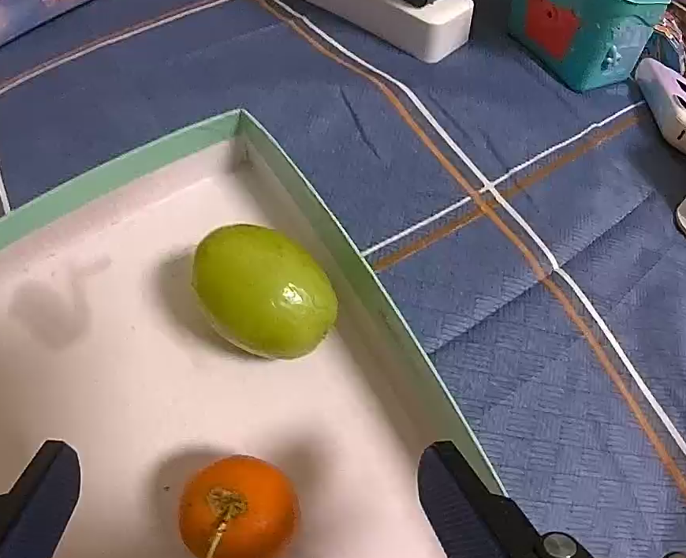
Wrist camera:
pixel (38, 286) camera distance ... 177 millimetres
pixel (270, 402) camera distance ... 161 millimetres
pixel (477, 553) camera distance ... 80 millimetres
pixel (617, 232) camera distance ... 208 millimetres
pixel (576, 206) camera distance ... 212 millimetres
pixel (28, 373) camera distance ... 158 millimetres
